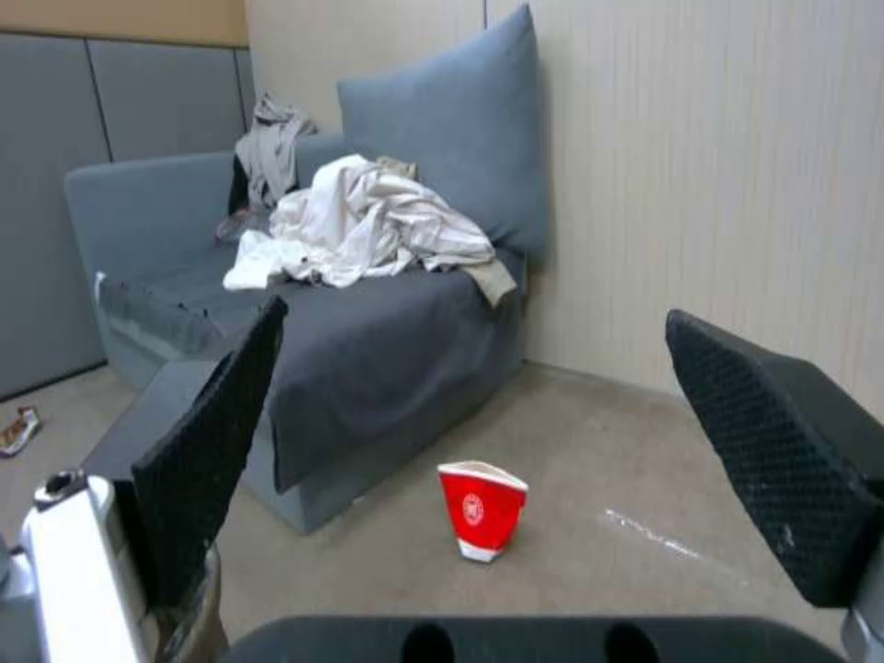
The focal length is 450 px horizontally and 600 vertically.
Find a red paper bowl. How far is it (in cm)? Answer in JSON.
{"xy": [482, 510], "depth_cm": 70.4}
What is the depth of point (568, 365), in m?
1.236
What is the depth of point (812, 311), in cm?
86.3
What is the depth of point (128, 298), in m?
1.172
